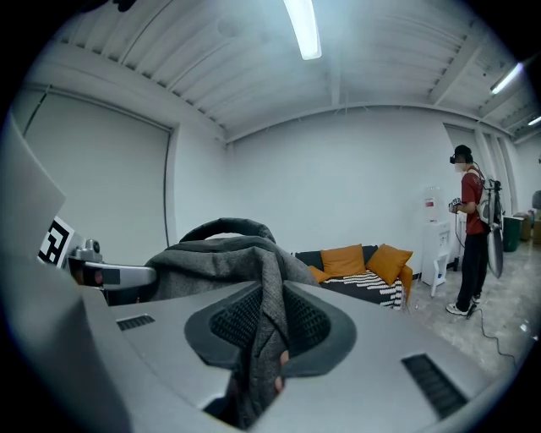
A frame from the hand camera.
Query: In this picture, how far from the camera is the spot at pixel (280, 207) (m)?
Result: Roughly 2.202 meters.
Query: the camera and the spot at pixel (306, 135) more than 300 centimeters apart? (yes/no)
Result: No
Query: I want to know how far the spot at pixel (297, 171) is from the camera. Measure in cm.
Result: I'd estimate 210.9 centimeters.
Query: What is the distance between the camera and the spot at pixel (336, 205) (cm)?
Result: I'd estimate 189.6 centimeters.
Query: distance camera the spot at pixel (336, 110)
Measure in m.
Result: Its depth is about 1.833 meters.
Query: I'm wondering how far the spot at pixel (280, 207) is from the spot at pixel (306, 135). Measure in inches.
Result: Just about 55.2 inches.
